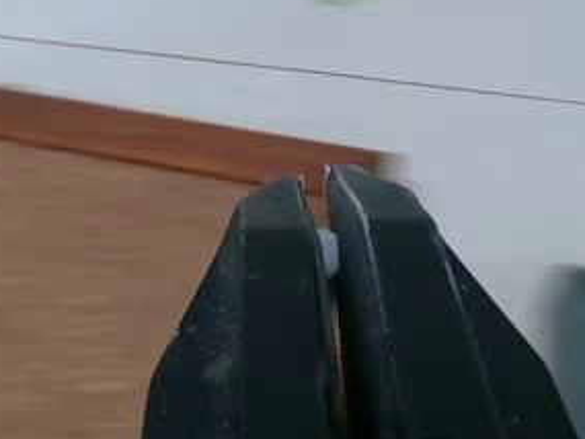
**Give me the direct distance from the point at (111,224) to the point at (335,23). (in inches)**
Roughly 5.0 in in a straight line.

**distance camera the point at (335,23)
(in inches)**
About 11.3 in from the camera.

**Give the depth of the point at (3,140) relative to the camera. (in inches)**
I'd estimate 8.7 in.

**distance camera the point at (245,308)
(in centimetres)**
7.0 cm, roughly.

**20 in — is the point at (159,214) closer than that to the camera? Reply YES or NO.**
YES

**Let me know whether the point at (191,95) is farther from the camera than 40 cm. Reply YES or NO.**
NO

